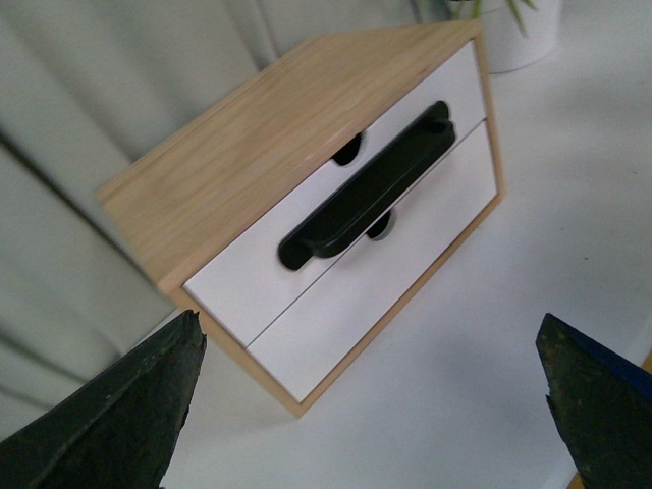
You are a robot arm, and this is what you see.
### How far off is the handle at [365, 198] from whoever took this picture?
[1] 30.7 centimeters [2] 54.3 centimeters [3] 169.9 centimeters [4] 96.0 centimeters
[1]

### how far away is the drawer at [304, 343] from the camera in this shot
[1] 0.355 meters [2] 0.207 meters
[1]

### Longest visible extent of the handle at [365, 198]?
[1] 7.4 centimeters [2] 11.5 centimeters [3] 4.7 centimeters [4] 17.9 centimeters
[4]

